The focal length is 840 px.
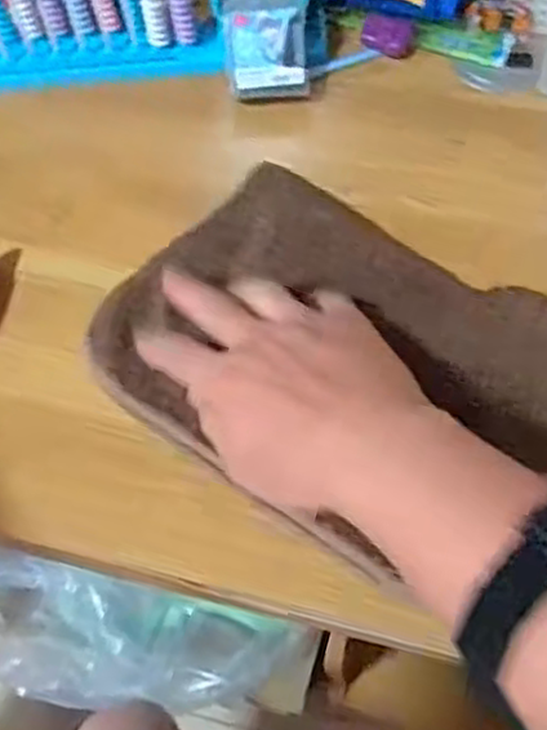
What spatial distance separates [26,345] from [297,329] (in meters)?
0.17

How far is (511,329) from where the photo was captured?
41.4cm

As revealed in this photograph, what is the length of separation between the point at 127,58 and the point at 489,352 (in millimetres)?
317

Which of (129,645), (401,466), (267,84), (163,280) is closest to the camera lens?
(401,466)

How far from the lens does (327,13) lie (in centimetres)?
53.7

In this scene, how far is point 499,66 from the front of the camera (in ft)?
1.73

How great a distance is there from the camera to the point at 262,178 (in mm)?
491

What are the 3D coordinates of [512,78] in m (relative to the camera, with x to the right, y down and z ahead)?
(0.155, -0.186, 0.524)

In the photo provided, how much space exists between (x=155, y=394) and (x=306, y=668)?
47.9cm

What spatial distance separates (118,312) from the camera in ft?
1.47

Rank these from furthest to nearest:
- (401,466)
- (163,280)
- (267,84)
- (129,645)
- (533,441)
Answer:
(129,645)
(267,84)
(163,280)
(533,441)
(401,466)

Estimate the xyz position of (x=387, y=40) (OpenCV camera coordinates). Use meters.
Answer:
(0.076, -0.216, 0.540)

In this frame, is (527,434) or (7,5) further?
(7,5)

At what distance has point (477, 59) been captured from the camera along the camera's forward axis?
1.746 ft

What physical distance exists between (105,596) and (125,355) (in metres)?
0.37

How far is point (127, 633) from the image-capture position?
749 millimetres

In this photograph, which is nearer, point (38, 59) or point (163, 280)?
point (163, 280)

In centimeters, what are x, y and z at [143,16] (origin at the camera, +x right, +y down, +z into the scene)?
(-8.3, -22.3, 52.8)

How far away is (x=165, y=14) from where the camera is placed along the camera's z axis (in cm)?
53.1

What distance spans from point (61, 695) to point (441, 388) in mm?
528

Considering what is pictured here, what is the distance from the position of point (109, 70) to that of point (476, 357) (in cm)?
32.4

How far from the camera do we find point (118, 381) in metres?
0.43

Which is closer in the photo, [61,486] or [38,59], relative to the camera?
[61,486]
